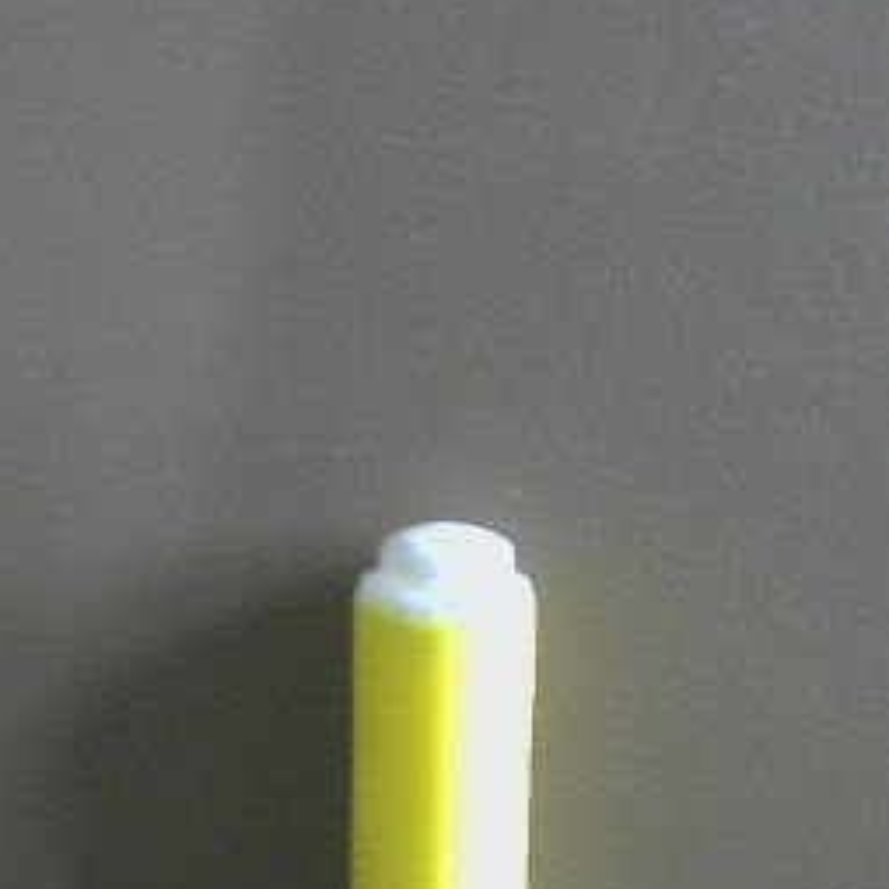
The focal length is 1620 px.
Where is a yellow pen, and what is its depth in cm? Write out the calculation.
Pixel: (446, 603)
Edges: (354, 855), (526, 857)
Apparent span = sqrt((526 - 354)**2 + (857 - 855)**2) = 172 px
Real span ~ 1.6 cm
Distance from the camera = focal length * real span / apparent span = 1620 * 1.6 / 172 = 15.1 cm
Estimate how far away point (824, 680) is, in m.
0.152
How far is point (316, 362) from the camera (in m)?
0.152
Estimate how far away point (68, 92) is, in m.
0.152
